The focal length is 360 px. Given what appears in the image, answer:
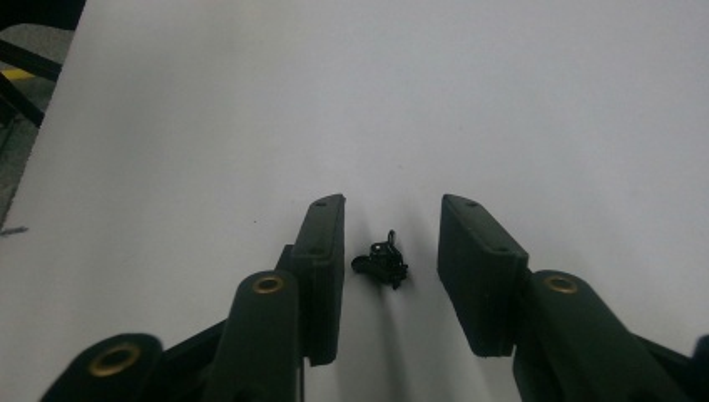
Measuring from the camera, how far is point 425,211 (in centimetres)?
12.4

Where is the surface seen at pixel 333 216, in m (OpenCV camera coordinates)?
(-0.005, 0.004, 0.085)

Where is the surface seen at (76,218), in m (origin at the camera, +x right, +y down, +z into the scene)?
(-0.096, 0.006, 0.124)

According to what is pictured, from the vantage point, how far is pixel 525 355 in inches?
2.61

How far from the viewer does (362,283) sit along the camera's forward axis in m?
0.112

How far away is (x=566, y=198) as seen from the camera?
0.413ft

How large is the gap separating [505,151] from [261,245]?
0.095 meters

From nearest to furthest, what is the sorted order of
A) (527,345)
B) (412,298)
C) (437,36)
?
(527,345) < (412,298) < (437,36)

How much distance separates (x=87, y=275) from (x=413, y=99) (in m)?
0.133

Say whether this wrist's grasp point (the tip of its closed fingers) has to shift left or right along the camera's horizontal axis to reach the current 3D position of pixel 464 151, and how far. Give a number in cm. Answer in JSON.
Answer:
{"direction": "right", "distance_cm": 3.3}

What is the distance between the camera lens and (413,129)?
0.469 ft

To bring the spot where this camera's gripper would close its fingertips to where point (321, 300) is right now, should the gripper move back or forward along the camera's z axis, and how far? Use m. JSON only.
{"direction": "back", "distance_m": 0.044}

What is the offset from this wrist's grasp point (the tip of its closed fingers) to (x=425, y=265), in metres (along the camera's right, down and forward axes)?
(0.014, 0.014, 0.002)

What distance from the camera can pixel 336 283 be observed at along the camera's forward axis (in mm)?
73

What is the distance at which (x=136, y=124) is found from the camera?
0.146 meters

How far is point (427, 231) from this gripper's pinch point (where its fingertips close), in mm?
18

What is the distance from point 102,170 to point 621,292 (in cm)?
18.1

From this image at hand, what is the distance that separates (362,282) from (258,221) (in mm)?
41

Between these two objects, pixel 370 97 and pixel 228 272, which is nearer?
pixel 228 272

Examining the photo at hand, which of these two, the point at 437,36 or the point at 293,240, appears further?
the point at 437,36

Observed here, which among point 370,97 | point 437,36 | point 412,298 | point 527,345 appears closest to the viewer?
point 527,345

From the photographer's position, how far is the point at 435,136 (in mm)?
141

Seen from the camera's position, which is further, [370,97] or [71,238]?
[370,97]

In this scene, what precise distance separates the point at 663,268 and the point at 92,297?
0.176m

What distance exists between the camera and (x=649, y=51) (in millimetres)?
165

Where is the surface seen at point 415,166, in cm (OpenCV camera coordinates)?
(2.3, -1.2, 13.4)

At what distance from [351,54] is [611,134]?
4.42 inches
